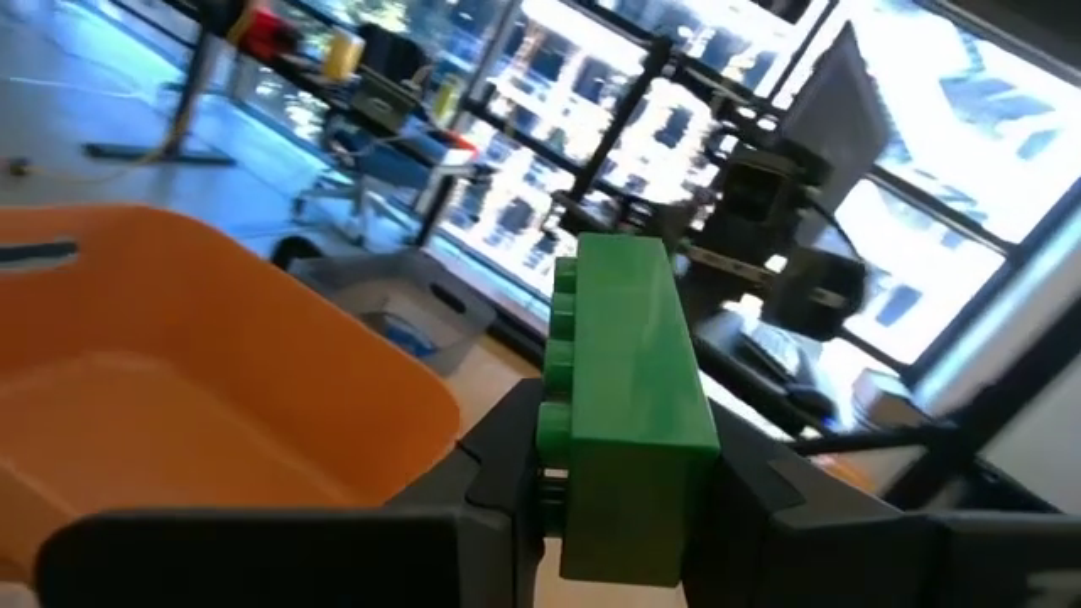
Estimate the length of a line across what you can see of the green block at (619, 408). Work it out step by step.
Actual span ≈ 2.3 cm
Endpoints: (552, 403), (710, 416)
Span in the image = sqrt((710 - 552)^2 + (416 - 403)^2) = 159 px
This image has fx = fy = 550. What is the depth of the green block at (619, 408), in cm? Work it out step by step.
Depth = focal length * actual span / span in the image = 550 * 2.3 / 159 = 8.0 cm
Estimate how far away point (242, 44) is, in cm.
205.6
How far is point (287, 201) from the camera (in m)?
3.018
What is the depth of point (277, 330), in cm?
39.2
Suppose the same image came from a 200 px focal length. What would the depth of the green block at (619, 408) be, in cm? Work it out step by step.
Depth = focal length * actual span / span in the image = 200 * 2.3 / 159 = 2.9 cm
